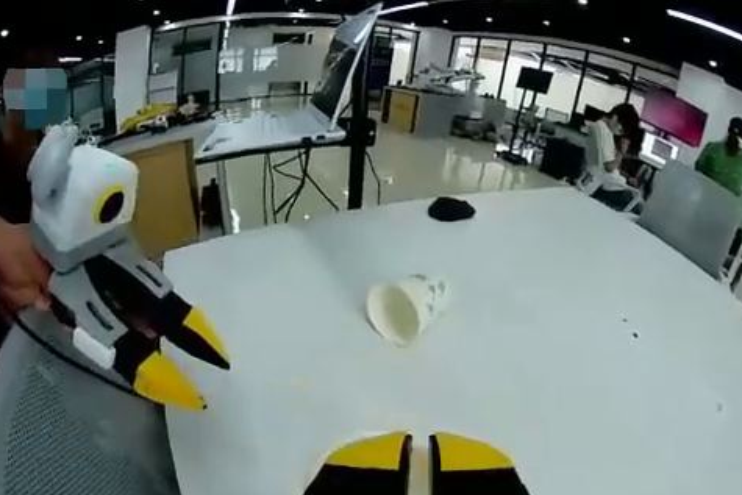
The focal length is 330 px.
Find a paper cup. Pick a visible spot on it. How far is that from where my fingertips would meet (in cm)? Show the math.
Where the fingertips would meet: pixel (445, 405), depth ~ 12.8 cm
Paper cup: pixel (403, 306), depth ~ 34.8 cm
Forward = object depth - fingertip depth = 34.8 - 12.8 = 22.0 cm
Right of the fingertips ~ -2.7 cm
Down from the fingertips ~ -1.8 cm
Total distance = sqrt(forward**2 + right**2 + down**2) = sqrt(22.0**2 + (-2.7)**2 + (-1.8)**2) = 22.2 cm
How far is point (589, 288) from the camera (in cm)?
52.3
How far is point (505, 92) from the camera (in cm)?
521.3
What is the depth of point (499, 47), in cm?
493.7
